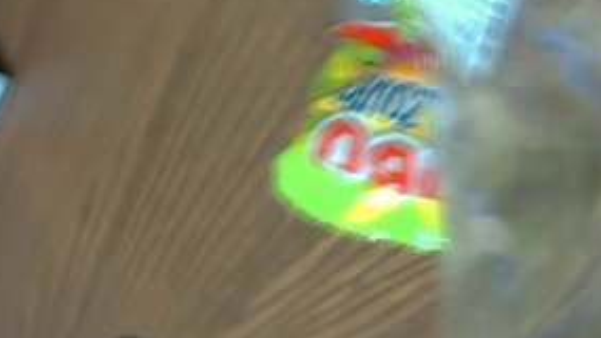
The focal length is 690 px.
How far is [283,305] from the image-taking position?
37.1 centimetres

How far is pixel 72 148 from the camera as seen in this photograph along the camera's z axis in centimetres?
44.7

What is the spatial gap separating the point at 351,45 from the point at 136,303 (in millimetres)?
292

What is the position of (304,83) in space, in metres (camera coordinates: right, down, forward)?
(0.003, -0.038, 0.306)

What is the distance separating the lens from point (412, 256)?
0.994ft

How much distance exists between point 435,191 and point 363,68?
0.048 meters

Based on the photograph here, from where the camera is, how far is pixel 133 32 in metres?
0.369

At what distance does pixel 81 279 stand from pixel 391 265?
0.272 metres

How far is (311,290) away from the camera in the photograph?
354 mm

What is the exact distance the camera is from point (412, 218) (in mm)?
223

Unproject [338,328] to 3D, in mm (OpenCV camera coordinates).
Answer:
(20, 80, 351)

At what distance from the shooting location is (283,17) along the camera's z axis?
0.300m

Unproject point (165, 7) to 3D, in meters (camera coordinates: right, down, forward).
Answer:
(-0.066, -0.081, 0.346)

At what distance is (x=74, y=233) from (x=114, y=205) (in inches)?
2.38

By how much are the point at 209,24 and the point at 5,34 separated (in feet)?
0.607

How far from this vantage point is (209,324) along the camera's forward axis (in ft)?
1.386

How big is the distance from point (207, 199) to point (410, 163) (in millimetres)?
191

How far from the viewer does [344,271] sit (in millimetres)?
333
